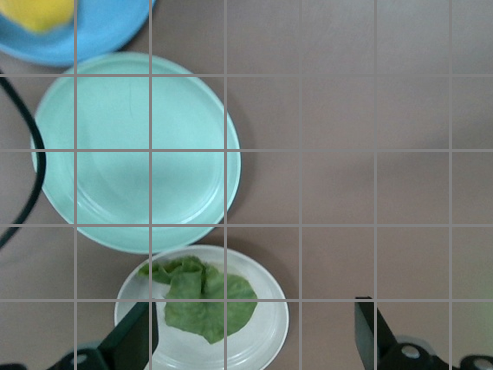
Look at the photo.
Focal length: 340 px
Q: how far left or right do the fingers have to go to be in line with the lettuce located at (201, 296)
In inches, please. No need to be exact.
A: About 3 in to the left, I think.
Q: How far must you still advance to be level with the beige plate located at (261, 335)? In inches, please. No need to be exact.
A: Looks like 9 in.
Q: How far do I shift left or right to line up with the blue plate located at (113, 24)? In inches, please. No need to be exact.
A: 5 in to the left, more or less.
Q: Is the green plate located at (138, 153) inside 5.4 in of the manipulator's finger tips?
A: No
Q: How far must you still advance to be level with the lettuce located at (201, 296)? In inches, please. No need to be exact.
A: It's 8 in.
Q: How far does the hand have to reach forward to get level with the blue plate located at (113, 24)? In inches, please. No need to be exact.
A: 6 in forward.
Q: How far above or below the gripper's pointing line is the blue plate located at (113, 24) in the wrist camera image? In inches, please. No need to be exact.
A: That's 7 in up, gripper frame.
